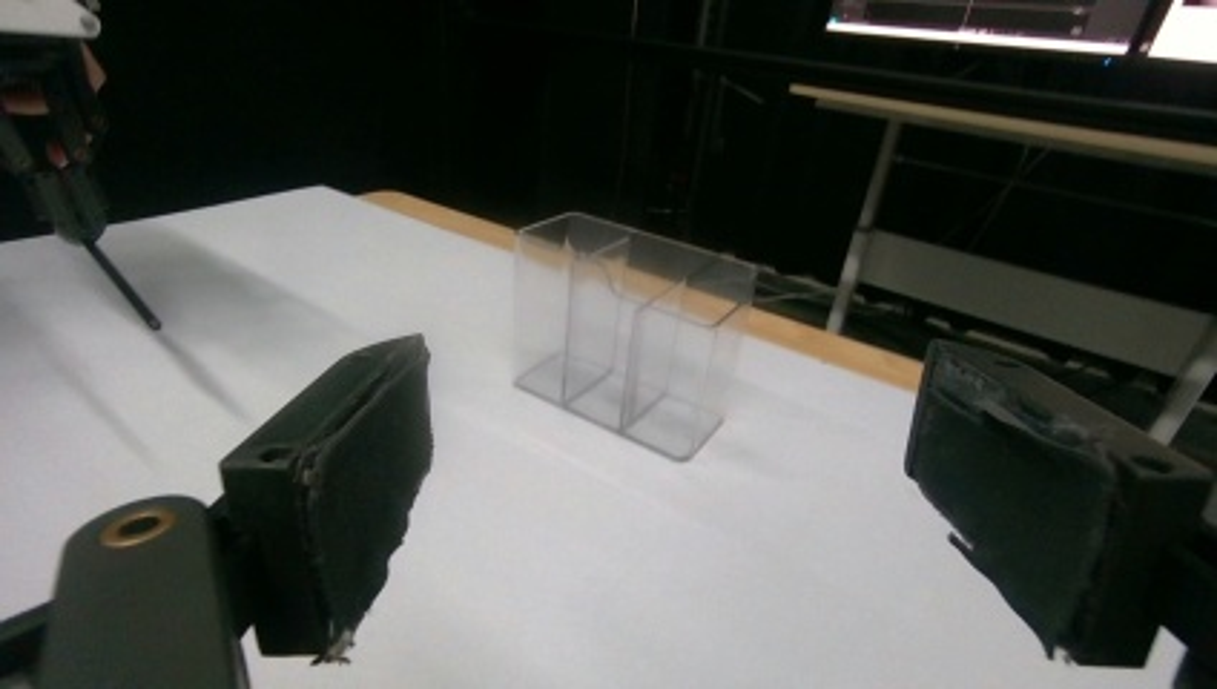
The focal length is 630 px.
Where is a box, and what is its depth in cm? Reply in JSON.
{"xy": [632, 331], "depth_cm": 32.4}
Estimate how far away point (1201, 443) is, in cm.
160.0
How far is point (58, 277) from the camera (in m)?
0.46
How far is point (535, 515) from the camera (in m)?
0.30
